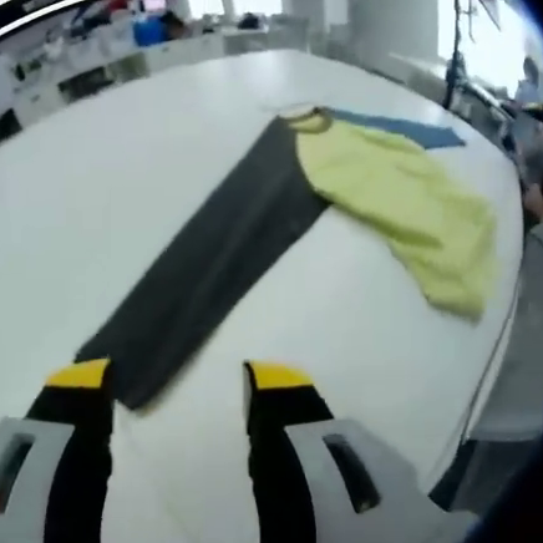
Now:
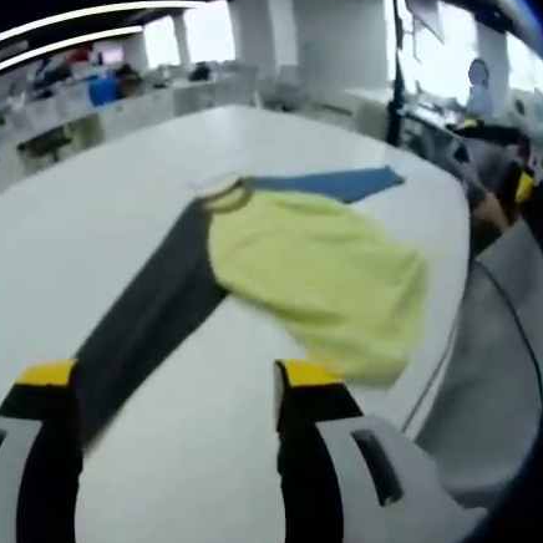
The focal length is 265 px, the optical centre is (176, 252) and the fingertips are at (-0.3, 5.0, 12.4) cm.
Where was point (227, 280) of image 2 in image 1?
[326, 191]
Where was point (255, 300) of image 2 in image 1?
[358, 214]
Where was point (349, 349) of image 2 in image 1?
[445, 276]
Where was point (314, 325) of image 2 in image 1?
[415, 247]
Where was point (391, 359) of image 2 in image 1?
[476, 296]
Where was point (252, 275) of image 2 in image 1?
[350, 191]
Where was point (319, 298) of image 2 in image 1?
[419, 221]
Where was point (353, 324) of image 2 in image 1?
[447, 253]
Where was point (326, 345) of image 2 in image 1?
[427, 268]
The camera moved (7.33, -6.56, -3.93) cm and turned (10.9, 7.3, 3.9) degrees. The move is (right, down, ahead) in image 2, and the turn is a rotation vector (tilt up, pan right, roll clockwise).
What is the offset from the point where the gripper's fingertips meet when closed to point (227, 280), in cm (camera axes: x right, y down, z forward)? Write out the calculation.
Match in image 1: (326, 191)
Lens distortion: too large to triangulate
Depth by eye ≈ 34.0 cm
Right of the camera = (x - centre x) * depth / focal length = (227 - 176) * 34.0 / 265 = 6.5 cm
Down from the camera = (y - centre y) * depth / focal length = (280 - 252) * 34.0 / 265 = 3.6 cm
From the fingertips = (right, down, depth) - fingertips = (6.5, 3.6, 34.0) - (-0.3, 5.0, 12.4) = (6.8, -1.4, 21.6) cm
Between the fingers? no
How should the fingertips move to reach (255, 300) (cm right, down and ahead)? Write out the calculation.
Match in image 1: (358, 214)
Lens distortion: too large to triangulate
Depth by eye ≈ 31.6 cm
Right of the camera ≈ 9.9 cm
Down from the camera ≈ 5.9 cm
From the fingertips = (right, down, depth) - fingertips = (9.9, 5.9, 31.6) - (-0.3, 5.0, 12.4) = (10.2, 0.9, 19.2) cm
Between the fingers? no
